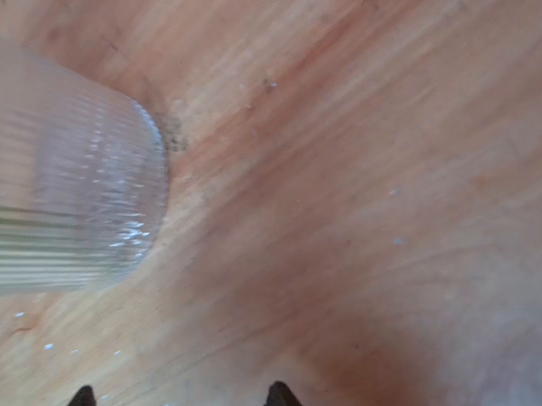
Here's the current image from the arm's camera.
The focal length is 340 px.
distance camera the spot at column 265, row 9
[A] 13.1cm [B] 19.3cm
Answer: [A]
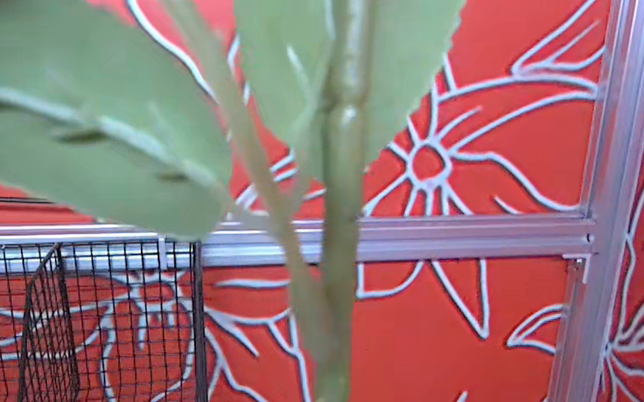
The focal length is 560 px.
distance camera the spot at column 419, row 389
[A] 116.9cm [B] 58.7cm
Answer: [B]
